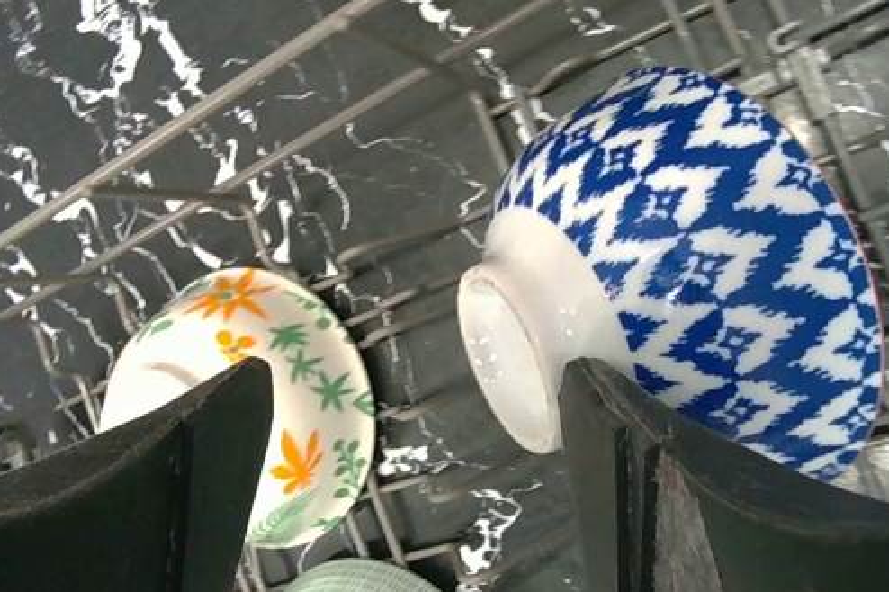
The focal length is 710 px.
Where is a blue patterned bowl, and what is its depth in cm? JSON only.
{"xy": [672, 240], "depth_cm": 13.6}
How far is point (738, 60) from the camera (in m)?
0.222
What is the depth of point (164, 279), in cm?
32.8
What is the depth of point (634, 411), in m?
0.108
